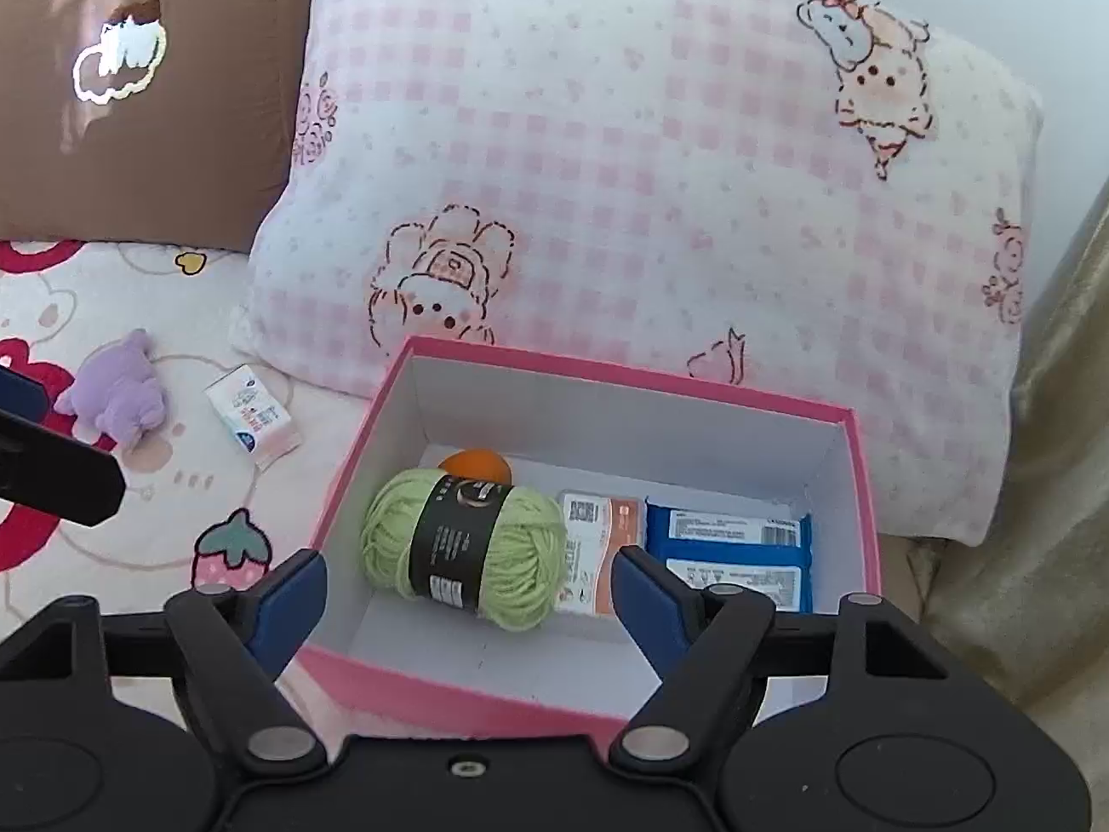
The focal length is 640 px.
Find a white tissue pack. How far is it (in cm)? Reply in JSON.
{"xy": [256, 416], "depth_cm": 45.7}
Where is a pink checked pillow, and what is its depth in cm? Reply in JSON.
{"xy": [643, 169], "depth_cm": 39.0}
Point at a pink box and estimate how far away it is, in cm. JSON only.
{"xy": [473, 706], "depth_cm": 26.6}
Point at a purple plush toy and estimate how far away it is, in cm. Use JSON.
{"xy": [120, 395], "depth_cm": 45.9}
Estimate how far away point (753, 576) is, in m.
0.36
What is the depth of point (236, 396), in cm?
47.1
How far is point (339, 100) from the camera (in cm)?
44.2
